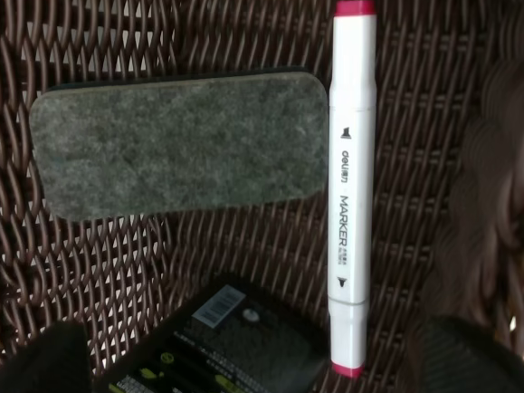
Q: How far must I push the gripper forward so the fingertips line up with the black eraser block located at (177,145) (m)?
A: 0.098 metres
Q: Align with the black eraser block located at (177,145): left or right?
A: Left
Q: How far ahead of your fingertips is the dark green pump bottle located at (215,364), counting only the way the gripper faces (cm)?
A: 7.2 centimetres
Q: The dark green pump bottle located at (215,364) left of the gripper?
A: Yep
